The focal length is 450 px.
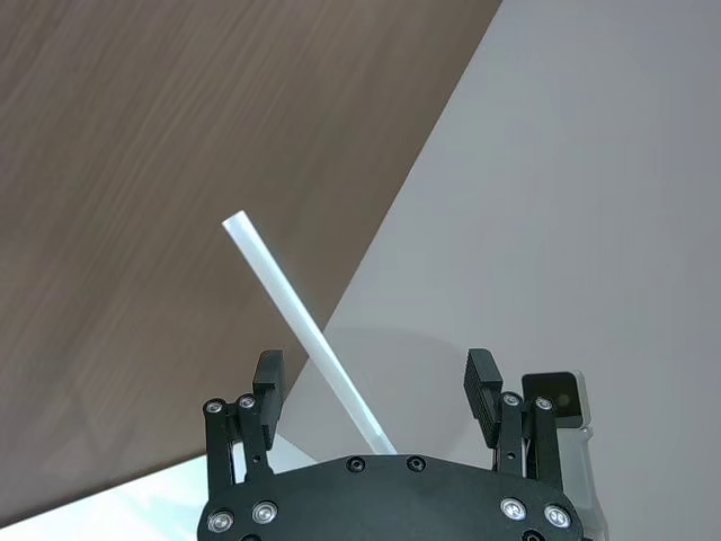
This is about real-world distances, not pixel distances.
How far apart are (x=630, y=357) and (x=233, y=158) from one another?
568mm

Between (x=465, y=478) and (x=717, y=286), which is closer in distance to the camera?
(x=465, y=478)

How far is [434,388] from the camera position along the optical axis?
69.0 centimetres

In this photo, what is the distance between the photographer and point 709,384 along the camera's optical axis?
1.848 feet

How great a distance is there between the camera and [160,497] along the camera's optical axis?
0.436 metres

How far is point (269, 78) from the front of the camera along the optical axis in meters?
0.347

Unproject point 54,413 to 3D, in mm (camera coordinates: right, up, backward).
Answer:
(-216, -99, -310)

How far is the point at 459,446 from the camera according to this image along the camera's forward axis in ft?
2.186

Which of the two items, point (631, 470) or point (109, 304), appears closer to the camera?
point (109, 304)

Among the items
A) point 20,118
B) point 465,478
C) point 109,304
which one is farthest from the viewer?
point 109,304

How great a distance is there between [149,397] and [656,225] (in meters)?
0.657

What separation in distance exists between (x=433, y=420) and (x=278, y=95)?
0.525 m

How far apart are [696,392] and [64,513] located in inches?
27.89

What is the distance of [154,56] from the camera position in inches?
9.96

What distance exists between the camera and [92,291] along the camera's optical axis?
290mm

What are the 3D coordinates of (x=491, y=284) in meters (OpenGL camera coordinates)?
(0.203, -0.018, -0.679)

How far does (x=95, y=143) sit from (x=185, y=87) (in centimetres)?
6.9

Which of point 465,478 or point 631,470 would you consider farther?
point 631,470

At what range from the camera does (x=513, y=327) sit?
65.9 centimetres

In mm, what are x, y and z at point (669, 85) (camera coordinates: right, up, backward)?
(433, 262, -613)

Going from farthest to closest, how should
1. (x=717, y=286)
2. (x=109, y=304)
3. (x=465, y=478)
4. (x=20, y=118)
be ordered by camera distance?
(x=717, y=286), (x=109, y=304), (x=20, y=118), (x=465, y=478)

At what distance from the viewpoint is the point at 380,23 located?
17.92 inches

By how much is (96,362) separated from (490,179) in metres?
0.592
